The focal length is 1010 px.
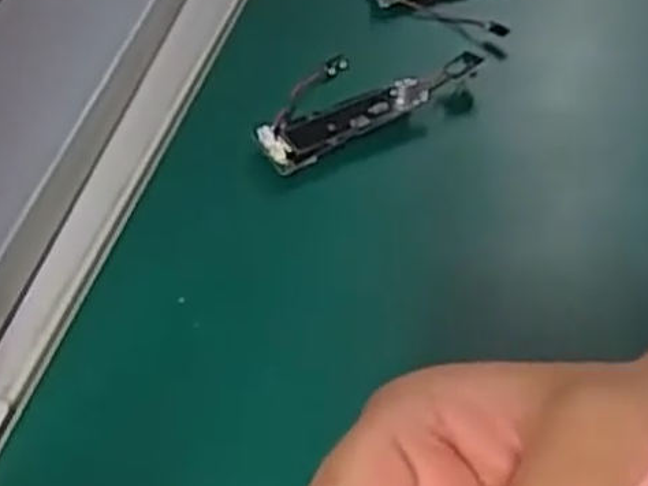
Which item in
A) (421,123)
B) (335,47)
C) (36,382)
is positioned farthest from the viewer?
(335,47)

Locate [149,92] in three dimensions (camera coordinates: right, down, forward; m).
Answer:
(-0.083, -0.073, 0.499)

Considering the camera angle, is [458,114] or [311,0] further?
[311,0]

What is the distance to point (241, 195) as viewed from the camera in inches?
18.25

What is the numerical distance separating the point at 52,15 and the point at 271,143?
20.6 centimetres

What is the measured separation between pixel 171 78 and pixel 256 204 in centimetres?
10.0

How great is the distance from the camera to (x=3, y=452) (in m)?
0.365

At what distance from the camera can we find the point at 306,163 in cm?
45.7

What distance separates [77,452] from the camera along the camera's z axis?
375 mm

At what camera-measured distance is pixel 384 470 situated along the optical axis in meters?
0.200

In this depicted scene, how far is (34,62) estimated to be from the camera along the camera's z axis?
580 millimetres

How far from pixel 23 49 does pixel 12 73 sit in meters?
0.017

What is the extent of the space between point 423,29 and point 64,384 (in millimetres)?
268

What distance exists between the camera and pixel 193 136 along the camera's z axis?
493 millimetres

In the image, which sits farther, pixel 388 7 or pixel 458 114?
pixel 388 7

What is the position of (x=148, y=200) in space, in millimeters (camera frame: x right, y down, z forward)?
(-77, -19, 464)

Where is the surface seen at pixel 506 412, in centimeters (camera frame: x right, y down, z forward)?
(3.8, 3.5, 20.7)

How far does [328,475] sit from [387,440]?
0.048 ft

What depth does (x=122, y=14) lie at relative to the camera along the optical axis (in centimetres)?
59.7

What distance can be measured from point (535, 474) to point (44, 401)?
24.8cm

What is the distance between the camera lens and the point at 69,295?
418 mm

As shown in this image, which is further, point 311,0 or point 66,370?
point 311,0

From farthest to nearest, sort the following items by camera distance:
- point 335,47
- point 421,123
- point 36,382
point 335,47
point 421,123
point 36,382
